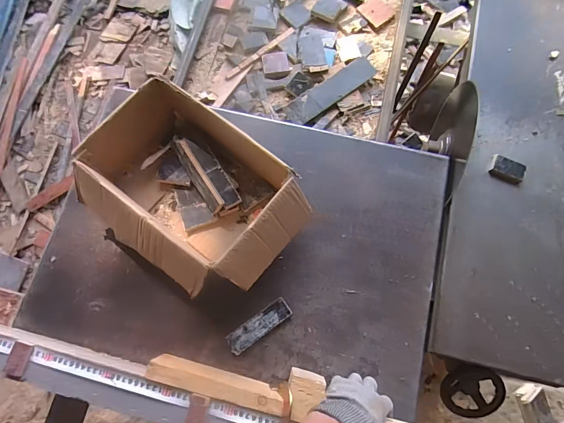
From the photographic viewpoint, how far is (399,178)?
2.166 ft

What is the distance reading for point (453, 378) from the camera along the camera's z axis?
2.325 ft

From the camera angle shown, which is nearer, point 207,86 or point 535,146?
point 535,146

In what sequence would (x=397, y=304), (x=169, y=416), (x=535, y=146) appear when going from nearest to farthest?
(x=169, y=416) < (x=397, y=304) < (x=535, y=146)

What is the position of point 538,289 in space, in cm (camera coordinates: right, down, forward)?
(45.0, 13.8, 60.6)

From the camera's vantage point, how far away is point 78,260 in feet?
2.138

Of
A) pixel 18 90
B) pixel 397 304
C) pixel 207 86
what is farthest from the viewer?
pixel 18 90

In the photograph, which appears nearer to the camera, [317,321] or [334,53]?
[317,321]

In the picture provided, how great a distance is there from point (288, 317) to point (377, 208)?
0.259m

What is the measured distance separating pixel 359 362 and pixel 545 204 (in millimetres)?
451

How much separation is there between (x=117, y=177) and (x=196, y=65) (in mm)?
331

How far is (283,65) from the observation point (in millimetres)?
807

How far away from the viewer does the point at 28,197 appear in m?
1.369

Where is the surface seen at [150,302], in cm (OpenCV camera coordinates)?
(-23.7, 16.5, 62.4)

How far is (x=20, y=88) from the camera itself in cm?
150.0

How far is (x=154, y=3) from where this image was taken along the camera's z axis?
1587 millimetres

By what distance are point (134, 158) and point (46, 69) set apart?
1.249 metres

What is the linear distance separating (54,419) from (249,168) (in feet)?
1.881

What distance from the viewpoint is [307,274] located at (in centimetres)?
62.2

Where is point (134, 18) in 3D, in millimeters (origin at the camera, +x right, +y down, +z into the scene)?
(-673, -880, 1580)

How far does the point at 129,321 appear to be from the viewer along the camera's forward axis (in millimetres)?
623

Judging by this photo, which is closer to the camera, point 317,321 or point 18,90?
point 317,321

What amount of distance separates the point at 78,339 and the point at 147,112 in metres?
0.424
